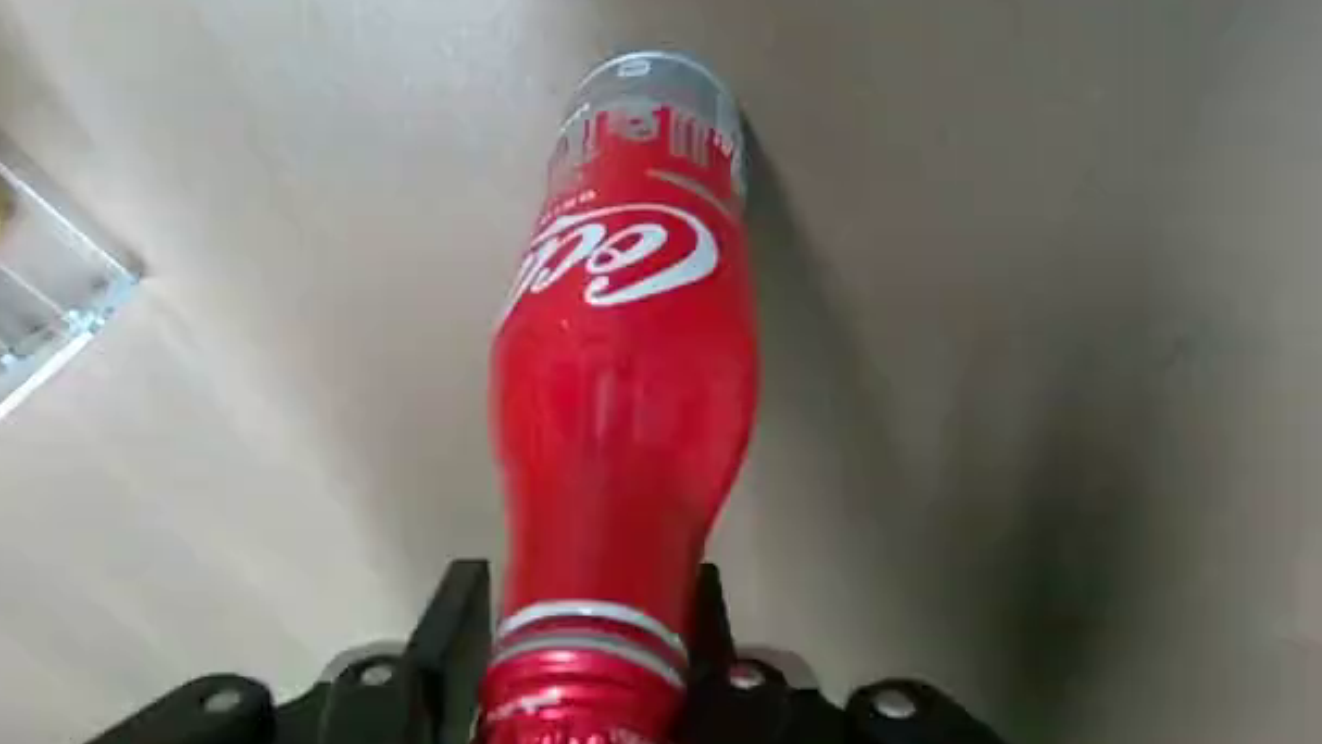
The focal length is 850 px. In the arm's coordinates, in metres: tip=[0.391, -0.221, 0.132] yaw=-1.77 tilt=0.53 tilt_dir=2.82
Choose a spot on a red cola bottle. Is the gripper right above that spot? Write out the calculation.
Red cola bottle: at (622, 451)
Where the gripper would land: (638, 226)
Offset right in the image ≈ 0.008 m
Offset up in the image ≈ 0.041 m, ignoring height (the point only appears below the landing spot because of the viewpoint)
Image right, in the arm's axes = (cos(yaw), sin(yaw)) = (cos(-1.77), sin(-1.77)) = (-0.198, -0.980)
Image up, in the arm's axes = (-sin(yaw), cos(yaw)) = (0.980, -0.198)
Move = offset right * image right + offset up * image up = 0.008 * (-0.198, -0.980) + 0.041 * (0.980, -0.198) = (0.039, -0.016) m
Goal = tip + move = (0.391, -0.221) + (0.039, -0.016) = (0.430, -0.237) m
Distance to move = sqrt(0.039^2 + (-0.016)^2) = 0.042 m
Lined up (within 0.02 m)? 0.042 >= 0.02, so no
